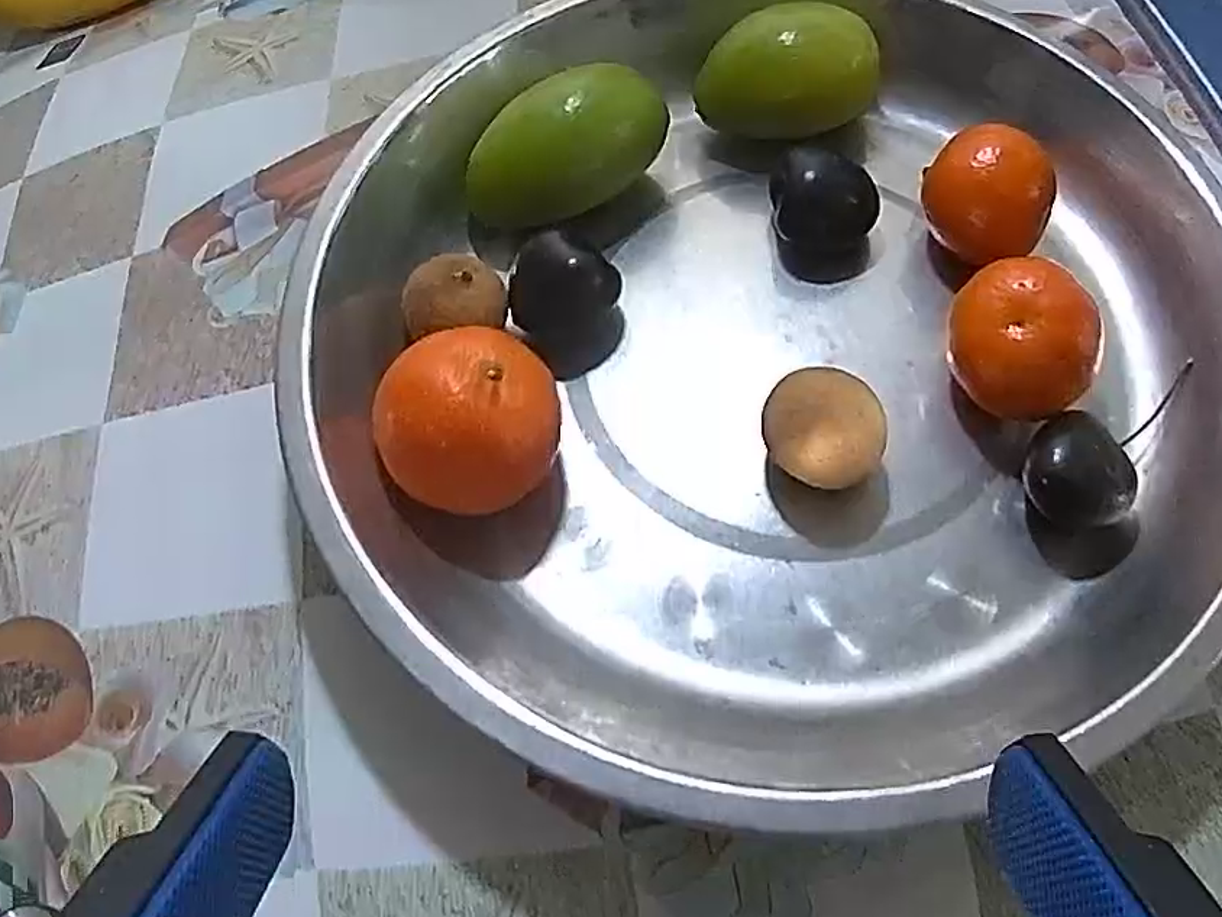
If the robot must push one through a tight opening, which is the riskier choice, the round metal tray at (691, 633) or the orange at (465, 410)? Format: JSON
Answer:
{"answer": "the round metal tray"}
Suppose you set the round metal tray at (691, 633) and the orange at (465, 410) one over the other. Which one could be fully concealed beneath the other, the orange at (465, 410) or the round metal tray at (691, 633)? Format: JSON
Answer:
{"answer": "the orange"}
